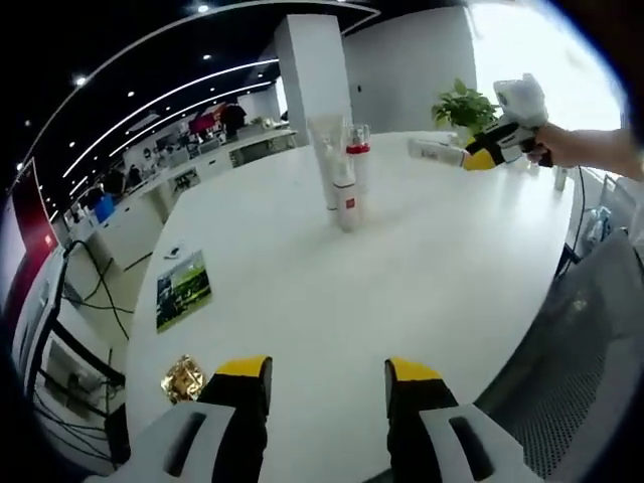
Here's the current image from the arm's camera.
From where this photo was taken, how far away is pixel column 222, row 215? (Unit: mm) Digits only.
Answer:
493
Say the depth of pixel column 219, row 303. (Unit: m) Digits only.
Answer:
0.271
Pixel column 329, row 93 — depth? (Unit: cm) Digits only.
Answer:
205.9
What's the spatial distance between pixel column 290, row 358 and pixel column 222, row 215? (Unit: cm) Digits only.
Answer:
43.5
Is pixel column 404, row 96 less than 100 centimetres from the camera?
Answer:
no
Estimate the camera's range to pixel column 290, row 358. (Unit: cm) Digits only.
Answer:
20.2
